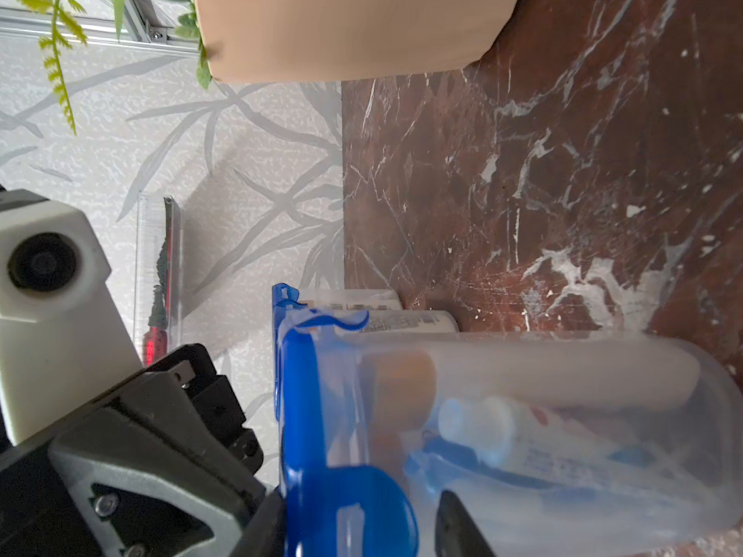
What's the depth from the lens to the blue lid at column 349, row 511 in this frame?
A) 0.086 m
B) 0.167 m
A
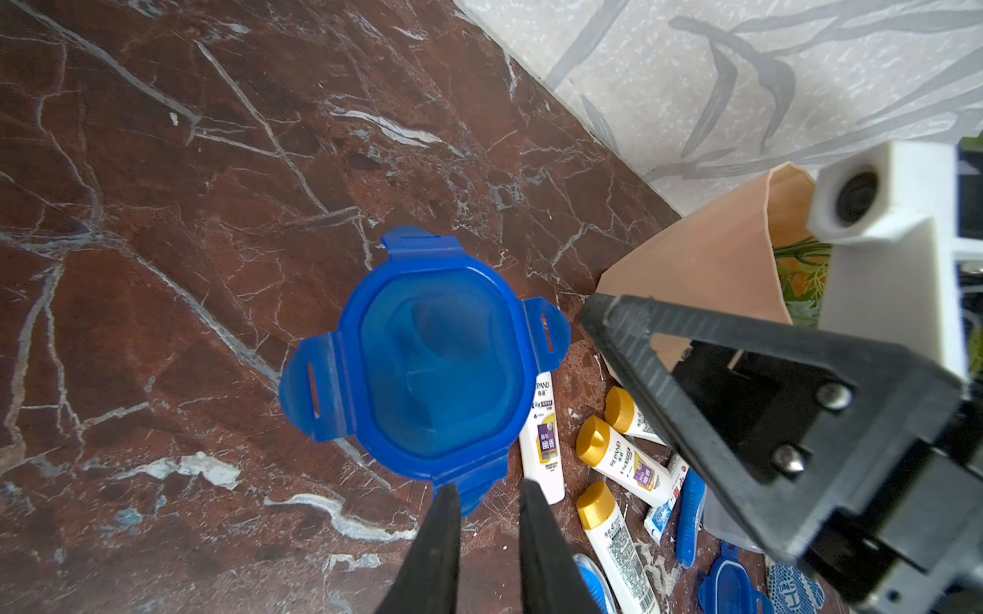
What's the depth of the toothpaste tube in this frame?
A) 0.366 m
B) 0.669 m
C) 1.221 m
A
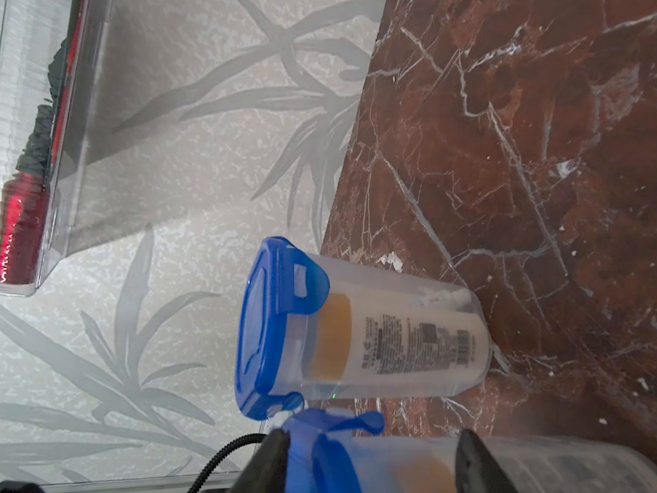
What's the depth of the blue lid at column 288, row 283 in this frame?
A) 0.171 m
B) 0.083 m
A
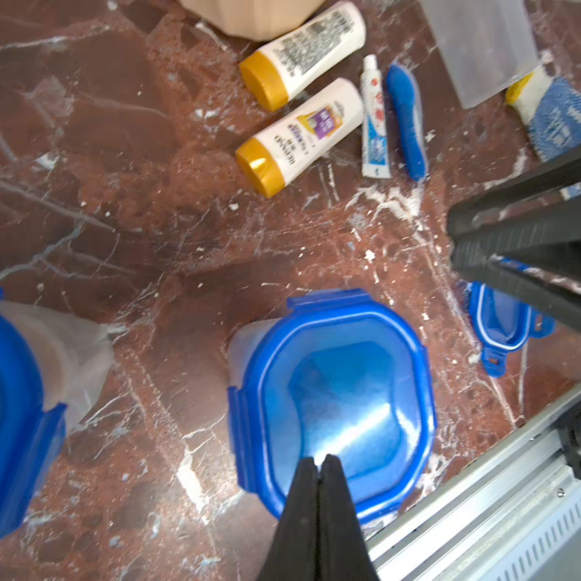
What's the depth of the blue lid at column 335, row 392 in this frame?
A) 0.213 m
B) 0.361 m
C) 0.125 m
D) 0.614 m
C
